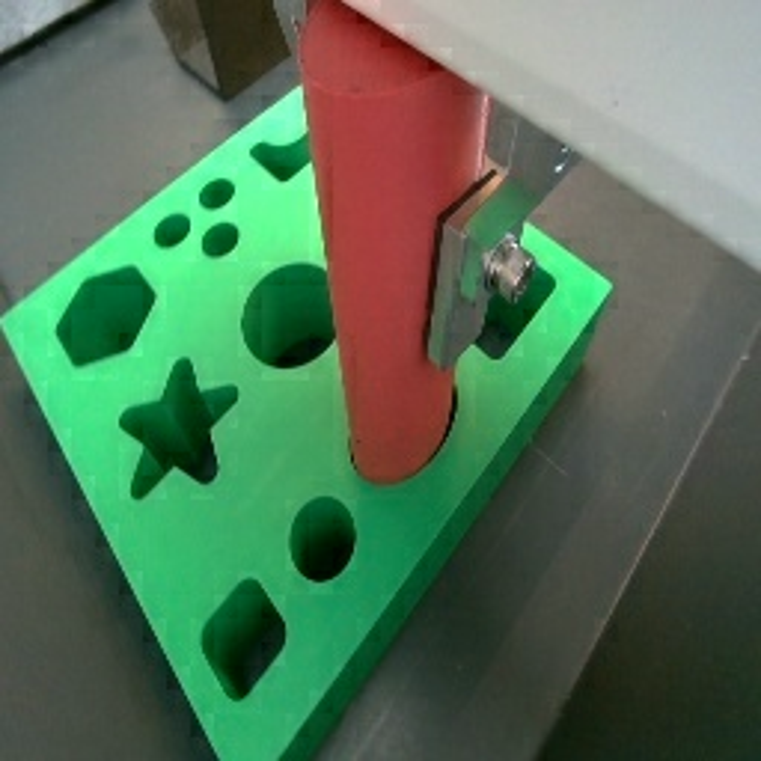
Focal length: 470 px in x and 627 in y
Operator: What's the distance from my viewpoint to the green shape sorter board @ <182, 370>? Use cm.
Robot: 23.2 cm.
